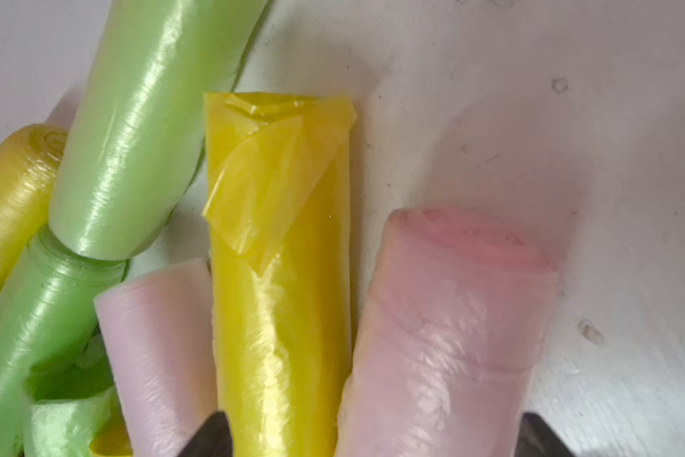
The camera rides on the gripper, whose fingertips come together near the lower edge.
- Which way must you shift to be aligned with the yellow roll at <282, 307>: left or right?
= left
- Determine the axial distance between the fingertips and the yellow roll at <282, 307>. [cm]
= 5.9
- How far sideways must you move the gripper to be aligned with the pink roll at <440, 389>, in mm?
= right: 18
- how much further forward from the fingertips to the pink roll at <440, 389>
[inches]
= 1.0
